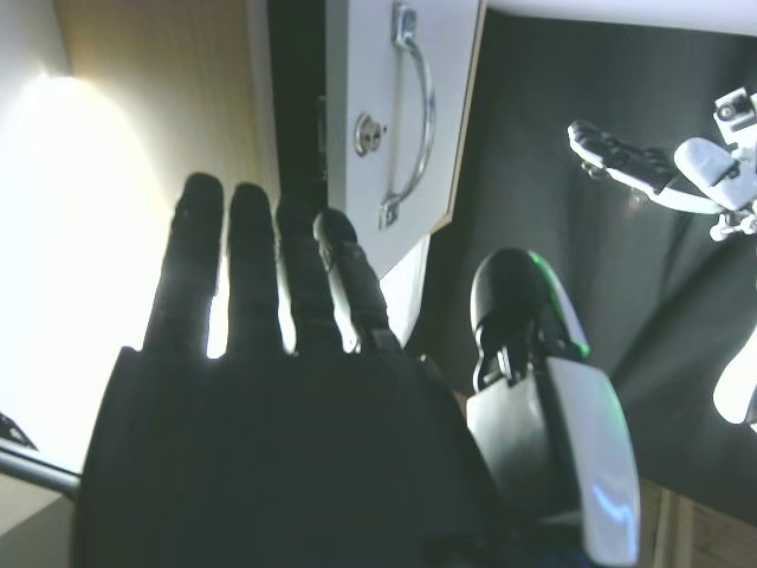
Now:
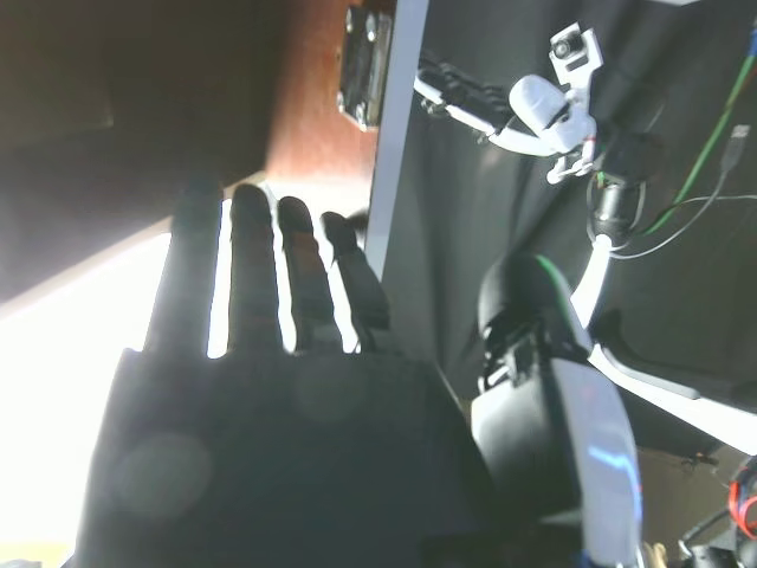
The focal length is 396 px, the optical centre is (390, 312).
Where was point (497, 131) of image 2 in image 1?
[656, 191]
